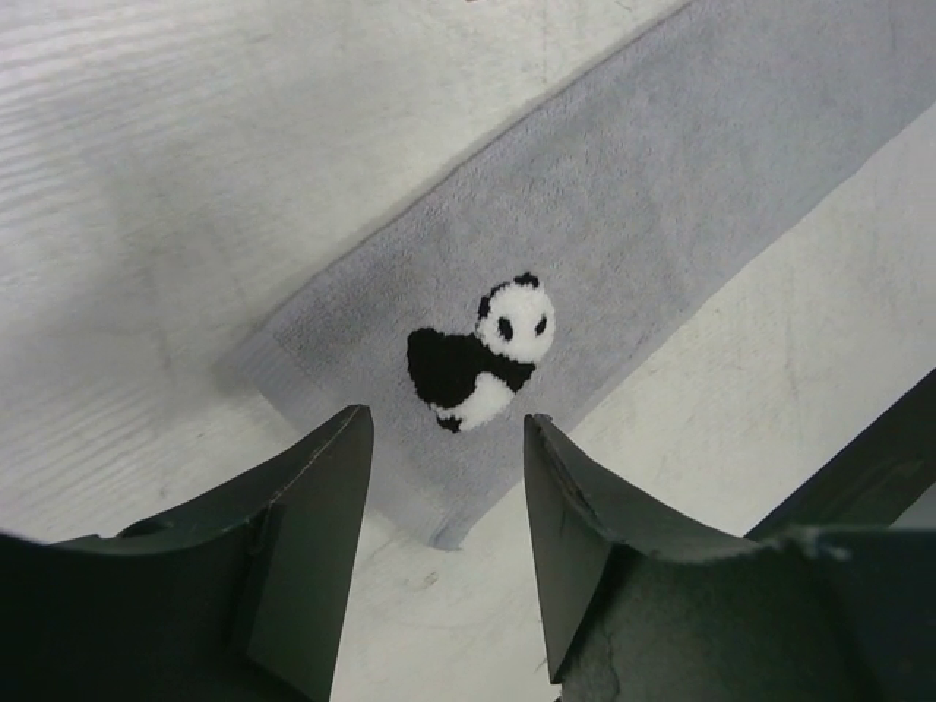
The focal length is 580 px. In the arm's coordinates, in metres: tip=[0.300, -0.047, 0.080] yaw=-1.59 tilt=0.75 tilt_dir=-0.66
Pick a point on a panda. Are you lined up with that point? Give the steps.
Panda: pixel (470, 376)
Where the gripper would land if lowered vertically: (359, 352)
Offset right in the image ≈ 0.046 m
Offset up in the image ≈ -0.017 m
Image right, in the arm's axes = (cos(yaw), sin(yaw)) = (cos(-1.59), sin(-1.59)) = (-0.019, -1.000)
Image up, in the arm's axes = (-sin(yaw), cos(yaw)) = (1.000, -0.019)
Move = offset right × image right + offset up × image up = 0.046 × (-0.019, -1.000) + (-0.017) × (1.000, -0.019) = (-0.018, -0.046) m
New position = tip + move = (0.300, -0.047) + (-0.018, -0.046) = (0.282, -0.093) m
Length of the move = √((-0.018)² + (-0.046)²) = 0.049 m
Lined up (within 0.02 m)? 0.049 ≥ 0.02, so no
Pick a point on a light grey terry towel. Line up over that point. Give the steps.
Light grey terry towel: pixel (658, 174)
Where the gripper would land if lowered vertically: (359, 352)
Offset right in the image ≈ 0.140 m
Offset up in the image ≈ 0.062 m
Image right, in the arm's axes = (cos(yaw), sin(yaw)) = (cos(-1.59), sin(-1.59)) = (-0.019, -1.000)
Image up, in the arm's axes = (-sin(yaw), cos(yaw)) = (1.000, -0.019)
Move = offset right × image right + offset up × image up = 0.140 × (-0.019, -1.000) + 0.062 × (1.000, -0.019) = (0.059, -0.141) m
New position = tip + move = (0.300, -0.047) + (0.059, -0.141) = (0.359, -0.188) m
Length of the move = √(0.059² + (-0.141)²) = 0.153 m
Already lined up (within 0.02 m)? 0.153 ≥ 0.02, so no
